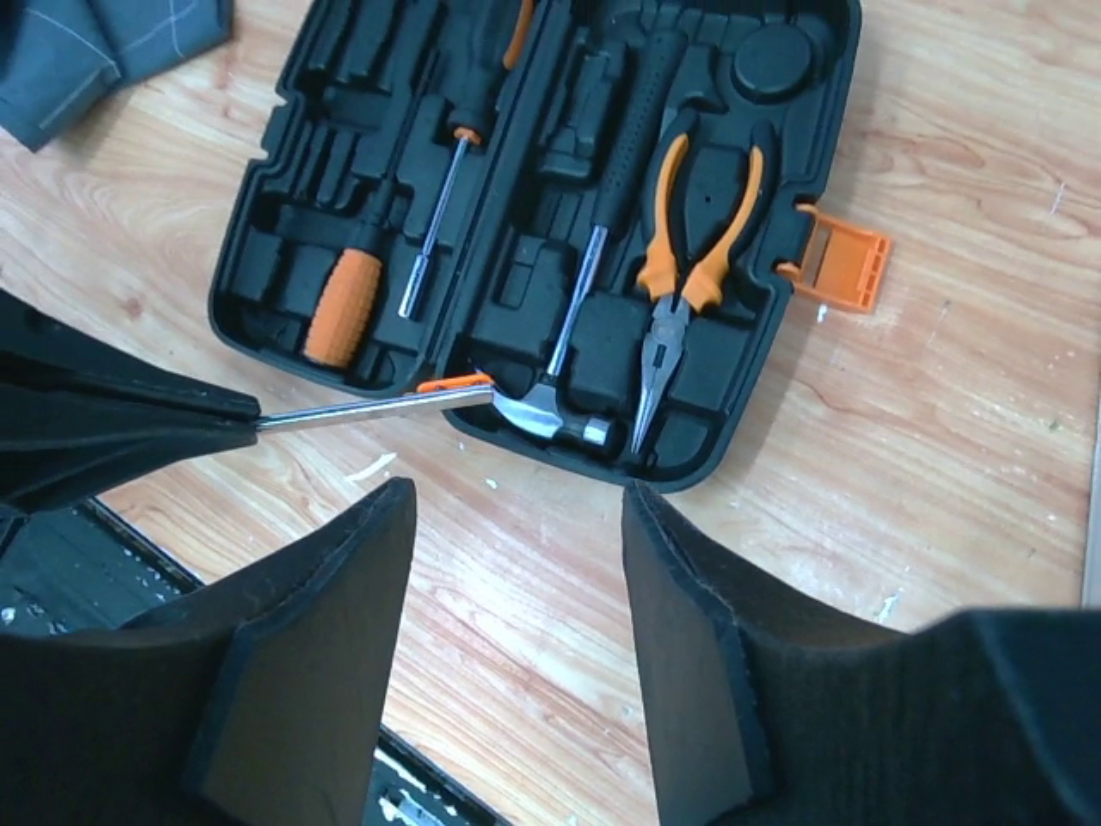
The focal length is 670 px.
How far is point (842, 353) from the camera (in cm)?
30.7
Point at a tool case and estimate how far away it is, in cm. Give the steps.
Position in the image: (372, 78)
Opposite edges: (224, 245), (885, 245)
Span in the image = 885 - 224 = 661 px
True span ≈ 34.5 cm
Depth = focal length × true span / span in the image = 670 × 34.5 / 661 = 35.0 cm
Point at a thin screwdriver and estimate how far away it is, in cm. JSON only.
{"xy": [494, 47], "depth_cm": 34.4}
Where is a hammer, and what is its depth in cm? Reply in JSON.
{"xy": [537, 413], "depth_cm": 31.8}
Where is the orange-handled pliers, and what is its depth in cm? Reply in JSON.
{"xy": [659, 276], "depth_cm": 30.8}
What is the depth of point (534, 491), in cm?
34.0
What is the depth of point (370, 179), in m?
0.367
